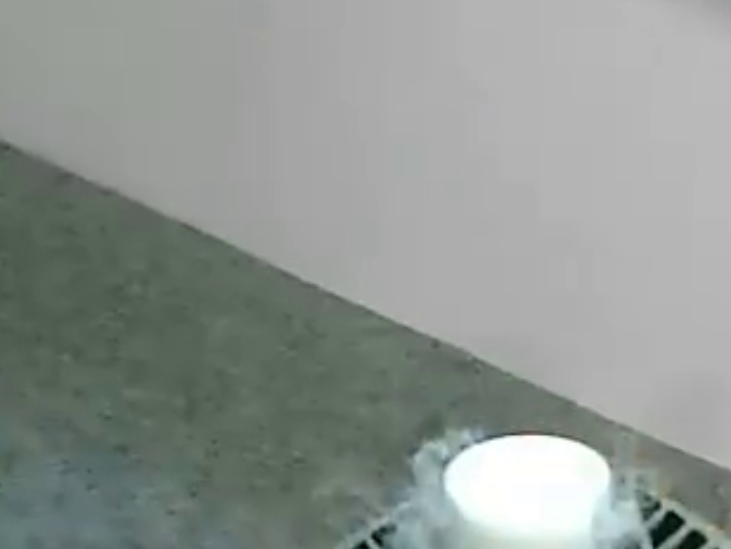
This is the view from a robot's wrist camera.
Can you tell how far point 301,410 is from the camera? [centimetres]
49.4cm

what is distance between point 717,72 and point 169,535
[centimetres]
29.1cm

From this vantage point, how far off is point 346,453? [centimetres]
47.7cm

